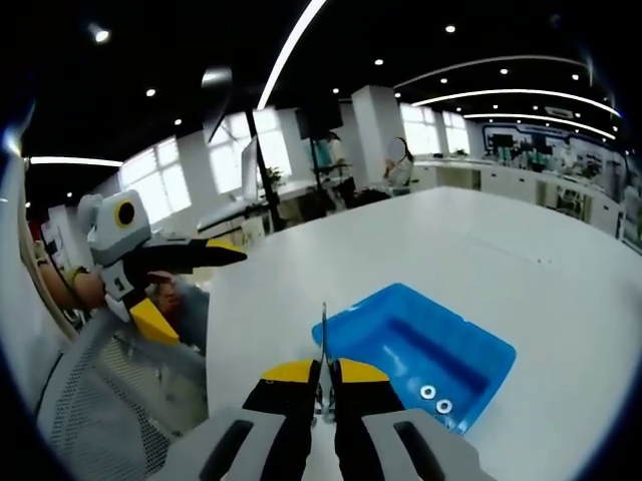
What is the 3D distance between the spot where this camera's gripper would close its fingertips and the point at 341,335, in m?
0.100

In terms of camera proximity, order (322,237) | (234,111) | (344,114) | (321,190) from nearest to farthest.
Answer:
(322,237) → (321,190) → (234,111) → (344,114)

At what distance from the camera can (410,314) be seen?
0.230 meters

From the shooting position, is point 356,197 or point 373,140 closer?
point 356,197

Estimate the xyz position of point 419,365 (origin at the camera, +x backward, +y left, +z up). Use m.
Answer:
(-0.187, -0.101, -0.114)

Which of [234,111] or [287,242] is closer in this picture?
[287,242]

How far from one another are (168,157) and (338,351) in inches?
183.39

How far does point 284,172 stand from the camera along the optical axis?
4.073 meters

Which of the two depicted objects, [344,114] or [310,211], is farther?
[344,114]

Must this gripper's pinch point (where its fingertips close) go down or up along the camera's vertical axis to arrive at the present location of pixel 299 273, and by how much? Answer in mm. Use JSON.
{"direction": "up", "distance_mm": 29}

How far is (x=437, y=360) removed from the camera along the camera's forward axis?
0.602 feet

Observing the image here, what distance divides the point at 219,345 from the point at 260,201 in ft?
1.907

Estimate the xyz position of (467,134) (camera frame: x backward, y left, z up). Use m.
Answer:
(-4.603, -4.454, 3.798)

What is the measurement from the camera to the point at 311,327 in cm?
28.4

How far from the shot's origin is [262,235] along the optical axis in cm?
63.7

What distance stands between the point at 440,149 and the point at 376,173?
9.092ft

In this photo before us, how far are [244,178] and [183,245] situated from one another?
79.7 cm

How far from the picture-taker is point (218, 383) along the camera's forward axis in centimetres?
20.8

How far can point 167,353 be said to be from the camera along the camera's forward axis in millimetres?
203

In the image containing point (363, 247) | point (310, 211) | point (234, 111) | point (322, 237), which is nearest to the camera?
point (363, 247)

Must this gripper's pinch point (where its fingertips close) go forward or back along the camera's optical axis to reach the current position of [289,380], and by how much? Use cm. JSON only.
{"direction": "back", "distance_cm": 4.9}

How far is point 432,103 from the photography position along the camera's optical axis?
4035 mm

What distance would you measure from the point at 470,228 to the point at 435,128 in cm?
595.7

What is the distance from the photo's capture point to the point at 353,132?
408.7cm

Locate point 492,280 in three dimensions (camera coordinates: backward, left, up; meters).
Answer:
(-0.273, -0.282, -0.038)

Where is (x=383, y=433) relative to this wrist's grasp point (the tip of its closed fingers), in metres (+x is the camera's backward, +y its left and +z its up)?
(0.082, -0.013, 0.011)

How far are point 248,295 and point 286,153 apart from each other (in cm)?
424.2
